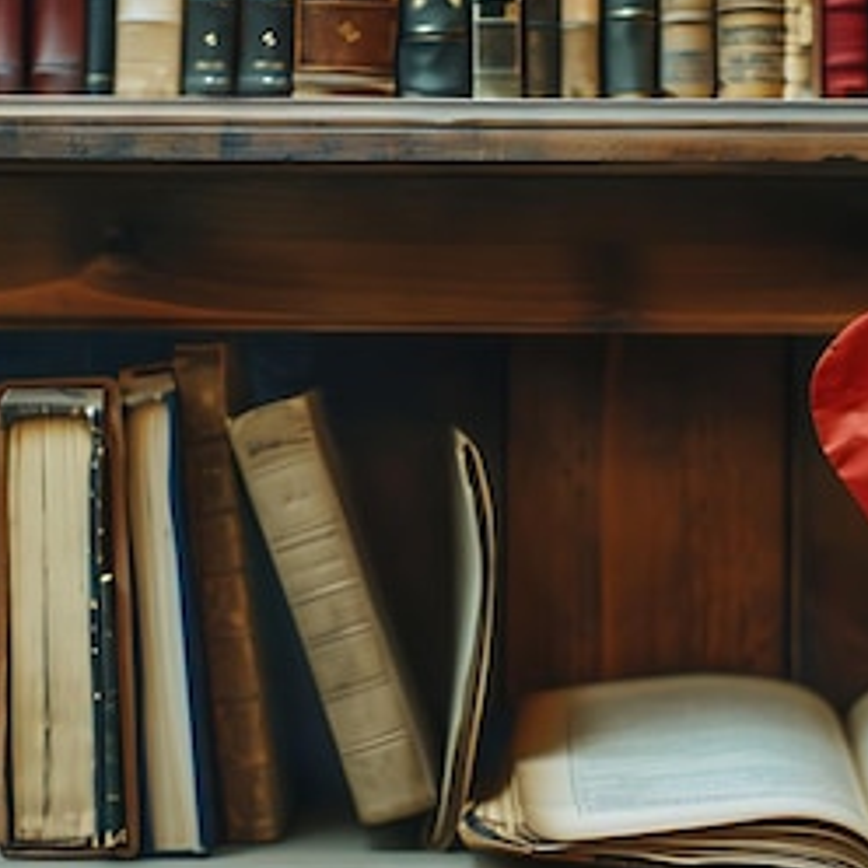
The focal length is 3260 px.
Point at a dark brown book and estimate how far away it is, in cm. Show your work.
Position in the image: (229, 603)
Edges: (197, 344), (257, 841)
Size in pixels = sqrt((257 - 197)**2 + (841 - 344)**2) = 501 px
True size ~ 24.5 cm
Depth = focal length * true size / size in pixels = 3260 * 24.5 / 501 = 159.4 cm
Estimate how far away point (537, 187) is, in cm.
163.2
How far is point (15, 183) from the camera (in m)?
1.635
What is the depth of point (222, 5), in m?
1.552
